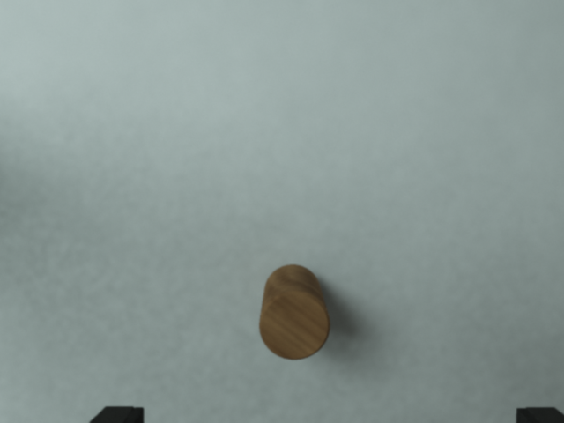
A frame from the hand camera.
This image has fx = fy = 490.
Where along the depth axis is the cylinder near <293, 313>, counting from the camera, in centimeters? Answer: About 24.3 cm.
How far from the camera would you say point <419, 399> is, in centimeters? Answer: About 31.6 cm.
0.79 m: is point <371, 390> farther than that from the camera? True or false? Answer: False.
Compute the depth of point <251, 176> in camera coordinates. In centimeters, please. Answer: About 30.1 cm.
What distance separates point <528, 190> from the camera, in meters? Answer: About 0.302 m.
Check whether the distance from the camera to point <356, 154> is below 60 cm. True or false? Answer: True.
